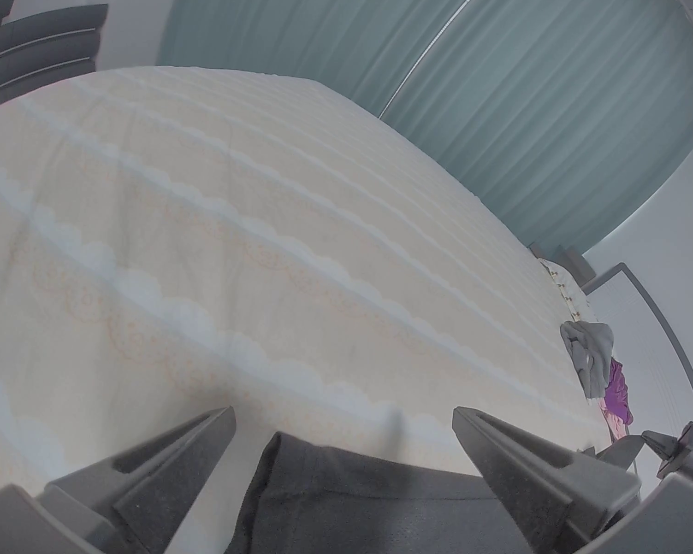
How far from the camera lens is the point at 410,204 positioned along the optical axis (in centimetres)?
33.7

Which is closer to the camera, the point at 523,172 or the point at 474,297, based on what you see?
the point at 474,297

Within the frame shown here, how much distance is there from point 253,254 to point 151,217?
64 mm

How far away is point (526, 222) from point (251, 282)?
1809mm

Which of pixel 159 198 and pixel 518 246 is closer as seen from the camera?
pixel 159 198

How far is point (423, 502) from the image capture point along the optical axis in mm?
86

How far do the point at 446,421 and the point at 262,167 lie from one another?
0.244m

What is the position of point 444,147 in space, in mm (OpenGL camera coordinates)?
(549, 736, -1212)

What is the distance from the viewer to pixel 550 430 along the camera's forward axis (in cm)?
19.5

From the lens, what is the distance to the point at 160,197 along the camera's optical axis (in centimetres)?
12.1

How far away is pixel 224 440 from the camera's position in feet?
0.226

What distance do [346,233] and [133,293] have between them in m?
0.154

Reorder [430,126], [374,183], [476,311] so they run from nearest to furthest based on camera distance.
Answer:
[476,311] → [374,183] → [430,126]

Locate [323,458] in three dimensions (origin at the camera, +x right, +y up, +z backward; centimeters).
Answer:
(-1.0, -7.6, -8.3)

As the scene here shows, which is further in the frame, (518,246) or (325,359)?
(518,246)

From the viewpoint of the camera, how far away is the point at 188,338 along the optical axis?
87 mm

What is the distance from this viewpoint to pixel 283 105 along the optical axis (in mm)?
366

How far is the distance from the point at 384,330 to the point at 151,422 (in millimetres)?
132

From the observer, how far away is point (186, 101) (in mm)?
217

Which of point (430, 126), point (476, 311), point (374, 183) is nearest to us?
point (476, 311)

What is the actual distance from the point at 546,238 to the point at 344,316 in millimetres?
1928

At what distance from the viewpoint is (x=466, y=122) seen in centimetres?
109.7

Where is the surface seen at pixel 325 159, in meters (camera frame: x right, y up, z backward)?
(-0.025, 0.146, -0.281)
